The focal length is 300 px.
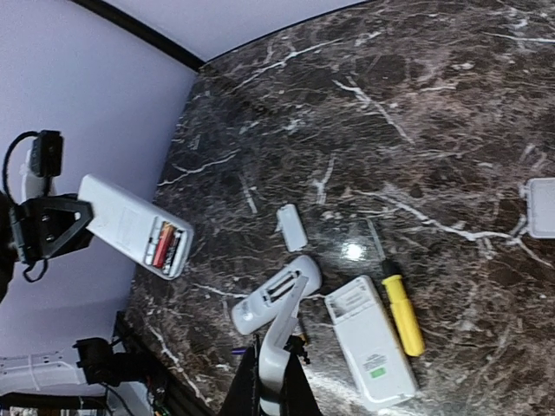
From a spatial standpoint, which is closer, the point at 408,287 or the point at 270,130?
the point at 408,287

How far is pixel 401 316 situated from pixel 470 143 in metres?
0.189

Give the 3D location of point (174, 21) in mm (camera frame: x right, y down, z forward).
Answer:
(-233, -461, 607)

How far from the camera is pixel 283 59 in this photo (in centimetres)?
50.1

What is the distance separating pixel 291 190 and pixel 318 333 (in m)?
0.191

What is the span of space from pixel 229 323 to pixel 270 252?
0.125 m

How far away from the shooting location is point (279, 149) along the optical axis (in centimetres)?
44.1

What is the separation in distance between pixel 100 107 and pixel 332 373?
719mm

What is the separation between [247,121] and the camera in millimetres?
516

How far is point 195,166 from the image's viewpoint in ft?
1.940

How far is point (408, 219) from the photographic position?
0.285m

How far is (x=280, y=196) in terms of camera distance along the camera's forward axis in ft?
1.360

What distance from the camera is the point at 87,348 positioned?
1.445ft

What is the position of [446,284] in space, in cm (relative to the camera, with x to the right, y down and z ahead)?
(16.7, 7.2, 24.1)

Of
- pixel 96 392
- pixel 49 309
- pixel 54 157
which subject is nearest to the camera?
pixel 54 157

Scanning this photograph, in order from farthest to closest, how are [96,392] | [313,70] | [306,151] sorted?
[96,392]
[313,70]
[306,151]

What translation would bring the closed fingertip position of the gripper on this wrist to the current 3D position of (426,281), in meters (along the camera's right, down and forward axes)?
(0.152, 0.019, 0.161)

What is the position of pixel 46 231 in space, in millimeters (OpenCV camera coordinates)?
(-234, 25, 251)

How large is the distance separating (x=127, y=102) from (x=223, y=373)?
2.133 ft

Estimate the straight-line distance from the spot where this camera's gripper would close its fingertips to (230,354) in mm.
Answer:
344

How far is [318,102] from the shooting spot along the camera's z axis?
0.414 metres

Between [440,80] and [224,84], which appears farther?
[224,84]

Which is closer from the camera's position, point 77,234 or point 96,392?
point 77,234

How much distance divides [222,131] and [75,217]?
13.72 inches

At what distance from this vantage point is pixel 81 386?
0.590m

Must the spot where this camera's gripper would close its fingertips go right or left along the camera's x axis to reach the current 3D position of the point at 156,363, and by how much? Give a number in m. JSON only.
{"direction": "left", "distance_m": 0.037}

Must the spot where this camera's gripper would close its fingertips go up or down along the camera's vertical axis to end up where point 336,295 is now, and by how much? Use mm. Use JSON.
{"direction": "down", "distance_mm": 40}
